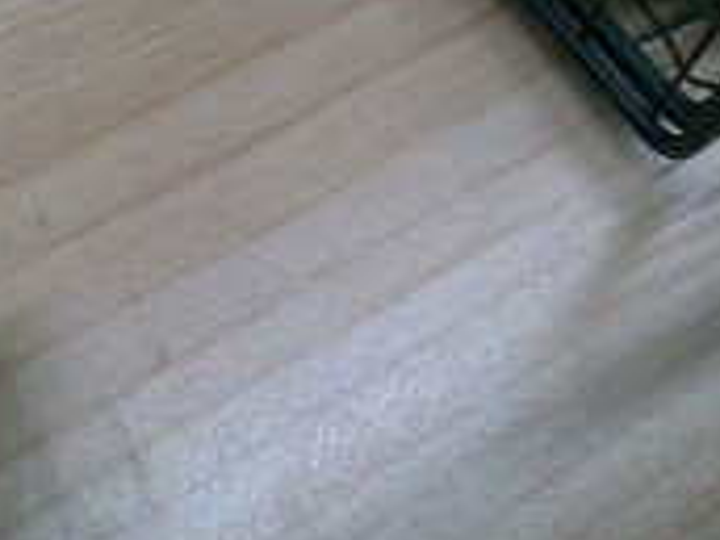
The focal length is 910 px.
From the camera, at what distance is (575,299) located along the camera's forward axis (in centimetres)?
10.7

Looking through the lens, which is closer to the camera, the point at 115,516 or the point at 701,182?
the point at 115,516

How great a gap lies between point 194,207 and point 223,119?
0.01 metres

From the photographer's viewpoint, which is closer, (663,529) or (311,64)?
(663,529)

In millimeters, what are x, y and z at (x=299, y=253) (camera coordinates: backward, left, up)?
(-108, 7, 2)

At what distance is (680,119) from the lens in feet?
0.35

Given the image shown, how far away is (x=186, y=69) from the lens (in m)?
0.12

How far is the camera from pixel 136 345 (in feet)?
0.33

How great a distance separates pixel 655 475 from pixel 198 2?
0.08 m

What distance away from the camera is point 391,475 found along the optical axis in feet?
0.32

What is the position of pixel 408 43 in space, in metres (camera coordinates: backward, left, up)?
(-0.121, -0.006, 0.030)

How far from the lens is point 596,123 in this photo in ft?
0.39

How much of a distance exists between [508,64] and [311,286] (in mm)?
41

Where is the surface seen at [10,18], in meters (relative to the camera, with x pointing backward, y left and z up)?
(-0.119, 0.047, 0.034)

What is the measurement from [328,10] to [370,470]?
0.06 metres

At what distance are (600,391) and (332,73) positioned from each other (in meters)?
0.05

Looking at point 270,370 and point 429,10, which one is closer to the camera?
point 270,370

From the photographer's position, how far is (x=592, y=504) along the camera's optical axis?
98 mm

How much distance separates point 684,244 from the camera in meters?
0.11

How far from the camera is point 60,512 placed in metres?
0.09
